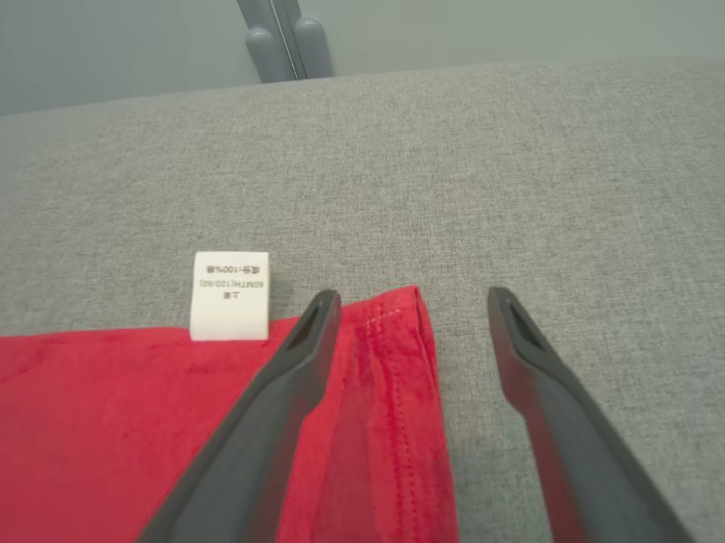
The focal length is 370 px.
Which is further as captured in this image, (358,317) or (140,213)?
(140,213)

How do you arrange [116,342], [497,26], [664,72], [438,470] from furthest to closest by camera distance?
[497,26]
[664,72]
[116,342]
[438,470]

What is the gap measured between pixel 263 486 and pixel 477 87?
216 millimetres

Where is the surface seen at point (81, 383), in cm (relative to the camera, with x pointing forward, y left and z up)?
(14.4, 10.4, -4.1)

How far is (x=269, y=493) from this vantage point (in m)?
0.066

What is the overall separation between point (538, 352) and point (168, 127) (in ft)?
0.729

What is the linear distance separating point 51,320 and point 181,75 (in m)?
0.461

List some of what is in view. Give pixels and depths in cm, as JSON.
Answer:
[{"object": "red cloth", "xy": [68, 422], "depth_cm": 13.8}]

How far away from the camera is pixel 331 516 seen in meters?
0.112

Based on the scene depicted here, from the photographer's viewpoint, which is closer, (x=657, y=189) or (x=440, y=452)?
(x=440, y=452)

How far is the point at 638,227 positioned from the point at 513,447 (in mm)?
108

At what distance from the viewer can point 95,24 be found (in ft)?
1.464

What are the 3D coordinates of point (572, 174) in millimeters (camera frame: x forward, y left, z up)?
(164, -98, 46)

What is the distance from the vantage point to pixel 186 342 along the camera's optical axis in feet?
0.474

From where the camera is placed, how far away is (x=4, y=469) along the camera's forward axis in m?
0.132

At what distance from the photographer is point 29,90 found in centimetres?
51.2

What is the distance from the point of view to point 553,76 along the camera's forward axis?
202 mm

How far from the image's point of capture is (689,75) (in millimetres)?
194
